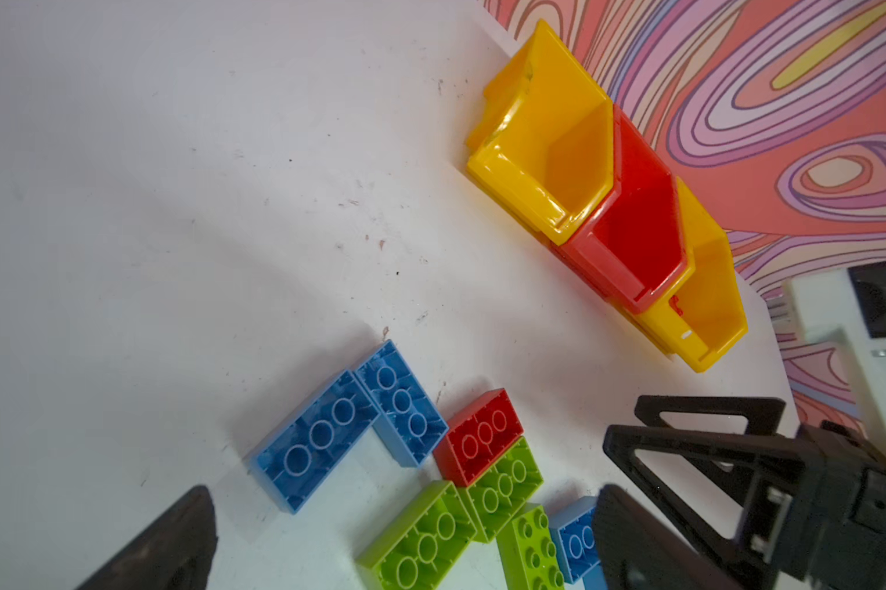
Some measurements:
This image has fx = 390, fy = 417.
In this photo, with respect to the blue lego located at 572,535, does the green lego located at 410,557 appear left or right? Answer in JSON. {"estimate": "left"}
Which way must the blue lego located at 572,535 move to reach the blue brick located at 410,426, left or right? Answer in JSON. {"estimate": "left"}
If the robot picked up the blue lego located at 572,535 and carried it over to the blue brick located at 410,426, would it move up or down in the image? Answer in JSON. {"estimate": "up"}
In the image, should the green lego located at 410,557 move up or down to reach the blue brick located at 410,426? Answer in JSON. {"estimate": "up"}
